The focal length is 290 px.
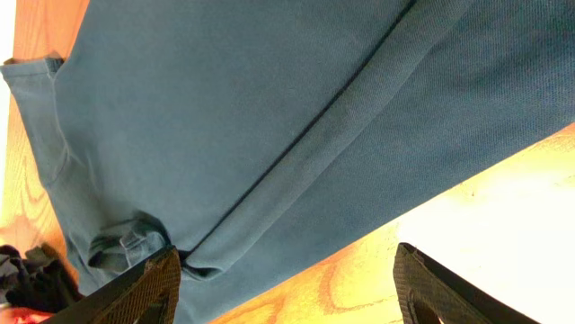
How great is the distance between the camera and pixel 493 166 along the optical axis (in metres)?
0.186

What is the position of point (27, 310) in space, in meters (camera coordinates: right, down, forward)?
(-0.472, 0.274, 0.531)

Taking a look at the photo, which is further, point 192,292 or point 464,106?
point 192,292

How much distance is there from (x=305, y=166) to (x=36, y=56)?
0.439 meters

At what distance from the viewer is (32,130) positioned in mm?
488

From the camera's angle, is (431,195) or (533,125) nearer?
(533,125)

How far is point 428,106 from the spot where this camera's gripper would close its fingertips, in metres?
0.154

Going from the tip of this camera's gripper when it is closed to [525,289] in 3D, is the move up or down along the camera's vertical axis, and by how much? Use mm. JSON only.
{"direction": "down", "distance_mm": 53}

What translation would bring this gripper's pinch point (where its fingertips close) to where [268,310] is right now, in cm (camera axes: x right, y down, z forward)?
(-1.9, 13.5, 23.7)

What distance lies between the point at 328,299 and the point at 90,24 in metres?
0.403

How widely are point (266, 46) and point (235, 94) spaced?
2.08 inches

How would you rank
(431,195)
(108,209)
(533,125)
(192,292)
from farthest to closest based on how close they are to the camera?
(108,209) → (192,292) → (431,195) → (533,125)

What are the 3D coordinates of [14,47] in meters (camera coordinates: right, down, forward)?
(-0.407, -0.171, 0.436)

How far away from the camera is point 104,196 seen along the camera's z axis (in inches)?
17.14

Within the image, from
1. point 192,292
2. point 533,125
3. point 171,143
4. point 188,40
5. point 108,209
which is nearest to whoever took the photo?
point 533,125

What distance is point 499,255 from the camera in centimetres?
19.9

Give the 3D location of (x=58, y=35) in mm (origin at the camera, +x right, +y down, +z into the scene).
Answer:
(-293, -162, 374)

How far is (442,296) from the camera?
0.067 m

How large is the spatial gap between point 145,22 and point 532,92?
0.327 m

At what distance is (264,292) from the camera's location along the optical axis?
325 mm

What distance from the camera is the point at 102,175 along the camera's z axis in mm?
420

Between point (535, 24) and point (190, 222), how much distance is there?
350 millimetres

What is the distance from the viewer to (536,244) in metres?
0.187

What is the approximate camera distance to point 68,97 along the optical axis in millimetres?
405

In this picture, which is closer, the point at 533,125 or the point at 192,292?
the point at 533,125

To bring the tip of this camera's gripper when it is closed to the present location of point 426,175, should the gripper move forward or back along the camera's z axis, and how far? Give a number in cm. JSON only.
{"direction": "forward", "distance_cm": 11.1}

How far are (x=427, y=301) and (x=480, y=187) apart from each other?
0.151 meters
